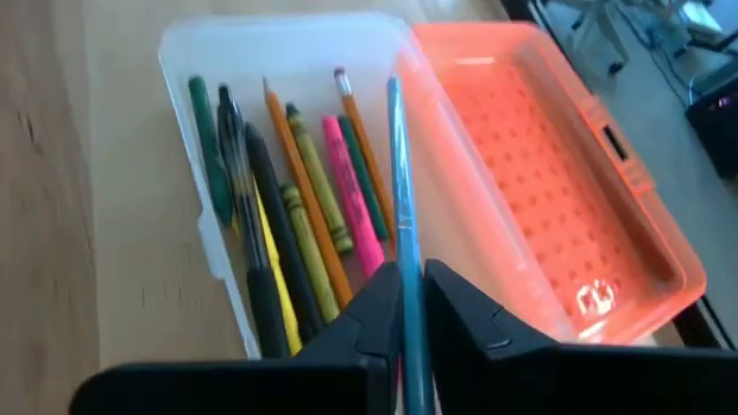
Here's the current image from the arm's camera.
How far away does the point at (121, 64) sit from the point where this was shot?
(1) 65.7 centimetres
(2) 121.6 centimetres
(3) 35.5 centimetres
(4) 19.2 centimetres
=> 4
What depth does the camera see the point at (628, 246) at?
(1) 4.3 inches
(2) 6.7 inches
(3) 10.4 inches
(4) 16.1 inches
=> 3
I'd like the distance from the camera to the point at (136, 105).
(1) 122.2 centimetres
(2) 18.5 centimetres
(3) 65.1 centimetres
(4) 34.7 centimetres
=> 2
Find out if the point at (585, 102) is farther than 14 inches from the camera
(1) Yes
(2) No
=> 2
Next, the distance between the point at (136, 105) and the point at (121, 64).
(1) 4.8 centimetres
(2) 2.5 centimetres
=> 2
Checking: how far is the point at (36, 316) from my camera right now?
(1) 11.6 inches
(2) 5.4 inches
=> 2
